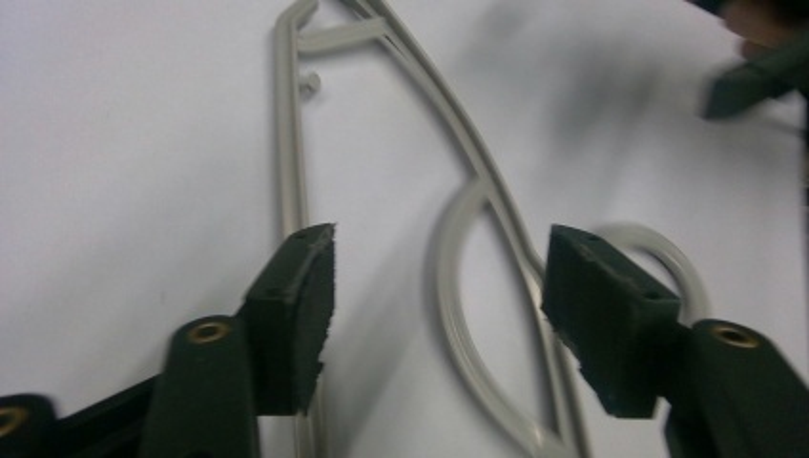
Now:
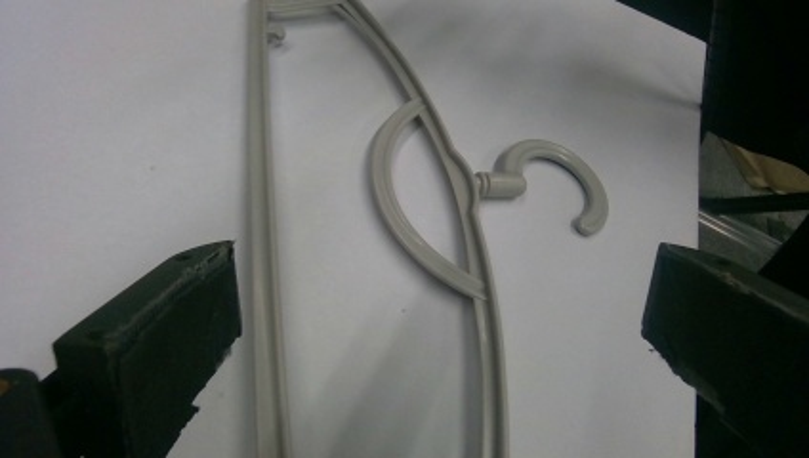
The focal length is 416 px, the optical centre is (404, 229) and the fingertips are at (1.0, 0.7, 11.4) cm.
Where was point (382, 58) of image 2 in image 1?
[439, 113]
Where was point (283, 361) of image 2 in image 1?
out of view
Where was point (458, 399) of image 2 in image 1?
out of view
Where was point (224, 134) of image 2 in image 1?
[251, 236]
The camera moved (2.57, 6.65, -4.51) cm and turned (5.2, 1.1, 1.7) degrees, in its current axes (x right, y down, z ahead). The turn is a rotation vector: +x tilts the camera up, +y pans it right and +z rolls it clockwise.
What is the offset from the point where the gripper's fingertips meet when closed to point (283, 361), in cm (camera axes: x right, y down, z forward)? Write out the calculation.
Match in image 1: out of view, so can't triangulate
Depth ≈ 15.0 cm
Right of the camera = (x − centre x) × depth ÷ focal length = (283 − 404) × 15.0 ÷ 416 = -4.4 cm
Down from the camera = (y − centre y) × depth ÷ focal length = (361 − 229) × 15.0 ÷ 416 = 4.8 cm
Offset = (right, down, depth) − fingertips = (-4.4, 4.8, 15.0) − (1.0, 0.7, 11.4) = (-5.4, 4.1, 3.6) cm
Would the fingertips close on that exact spot? no
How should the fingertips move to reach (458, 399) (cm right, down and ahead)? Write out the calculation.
Match in image 1: out of view, so can't triangulate
Depth ≈ 15.8 cm
Right of the camera = (x − centre x) × depth ÷ focal length = (458 − 404) × 15.8 ÷ 416 = 2.1 cm
Down from the camera = (y − centre y) × depth ÷ focal length = (399 − 229) × 15.8 ÷ 416 = 6.5 cm
Offset = (right, down, depth) − fingertips = (2.1, 6.5, 15.8) − (1.0, 0.7, 11.4) = (1.1, 5.8, 4.4) cm
Would the fingertips close on that exact spot? no
